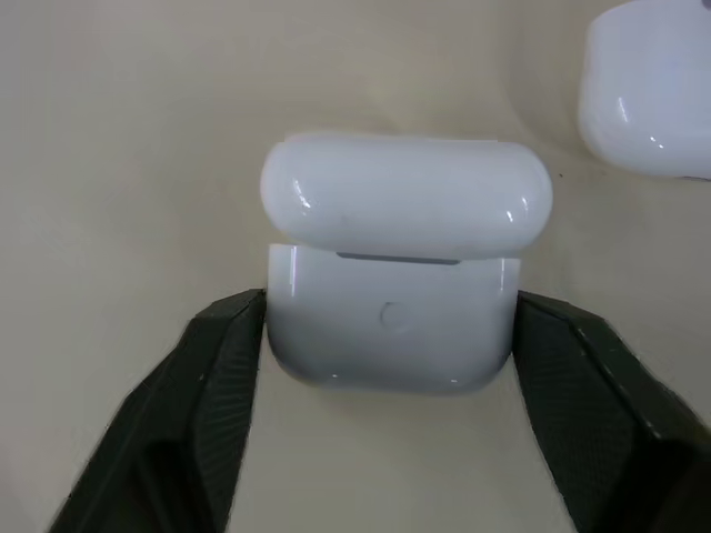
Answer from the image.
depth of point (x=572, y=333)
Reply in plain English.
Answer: The camera is 7.1 centimeters from point (x=572, y=333).
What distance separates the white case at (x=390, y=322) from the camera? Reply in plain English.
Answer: 8.6 centimeters, roughly.
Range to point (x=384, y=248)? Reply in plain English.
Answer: I'd say 8.0 centimeters.
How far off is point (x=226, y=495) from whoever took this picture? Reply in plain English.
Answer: 7.0 centimeters or so.
